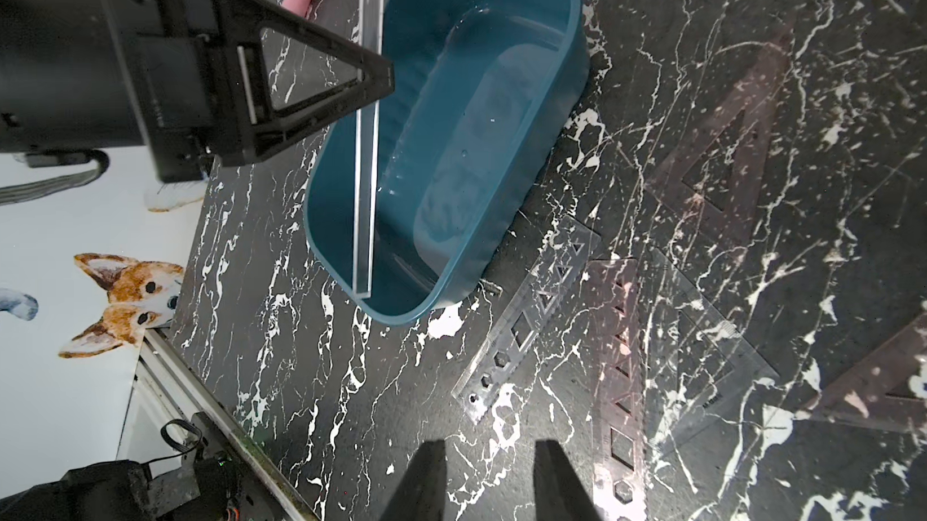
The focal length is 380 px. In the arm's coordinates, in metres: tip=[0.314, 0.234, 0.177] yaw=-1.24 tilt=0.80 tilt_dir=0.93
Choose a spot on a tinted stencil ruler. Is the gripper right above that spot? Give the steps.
Tinted stencil ruler: pixel (620, 397)
Spot straight below the gripper: (634, 373)
Error right in the picture ≈ -0.009 m
Error up in the picture ≈ -0.014 m
Picture right, in the arm's axes = (cos(yaw), sin(yaw)) = (cos(-1.24), sin(-1.24)) = (0.325, -0.946)
Picture up, in the arm's axes = (-sin(yaw), cos(yaw)) = (0.946, 0.325)
Move = error right * picture right + error up * picture up = -0.009 * (0.325, -0.946) + (-0.014) * (0.946, 0.325) = (-0.016, 0.004) m
Target = tip + move = (0.314, 0.234) + (-0.016, 0.004) = (0.298, 0.238) m
Distance to move = sqrt((-0.016)^2 + 0.004^2) = 0.016 m
Lined up (within 0.02 m)? 0.016 < 0.02, so yes
